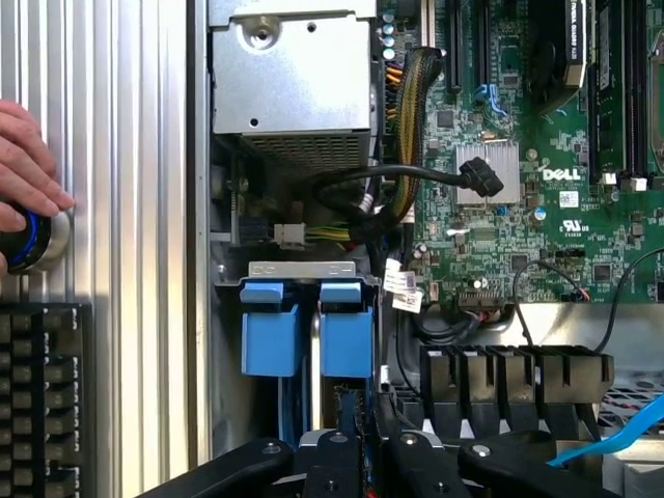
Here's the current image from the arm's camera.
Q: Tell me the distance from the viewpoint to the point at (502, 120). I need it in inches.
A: 11.7in
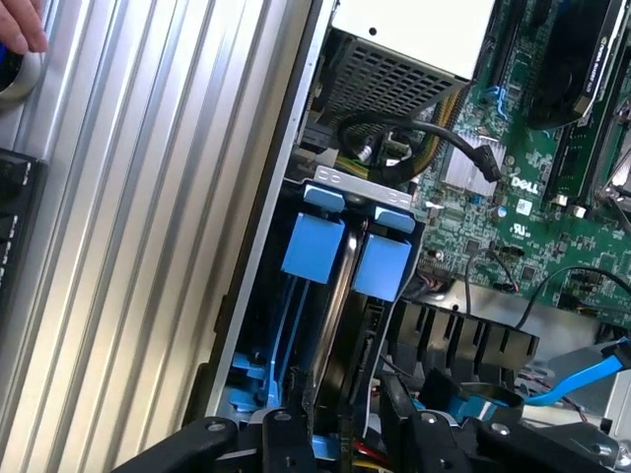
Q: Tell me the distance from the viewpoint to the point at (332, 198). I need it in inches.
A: 6.2in
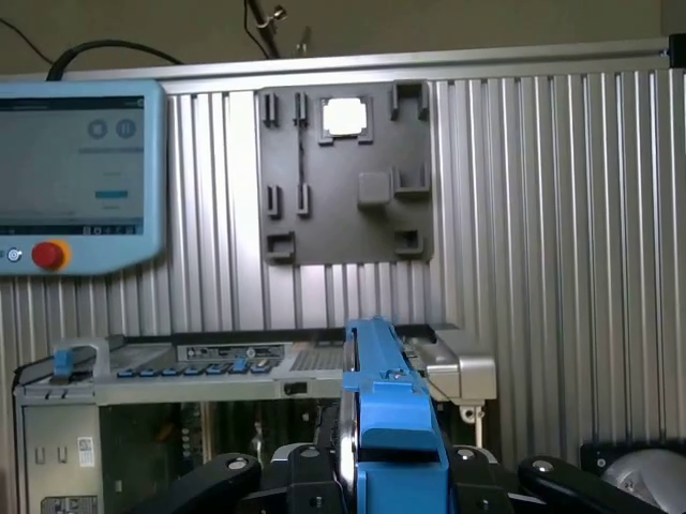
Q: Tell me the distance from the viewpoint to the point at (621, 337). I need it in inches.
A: 20.1in
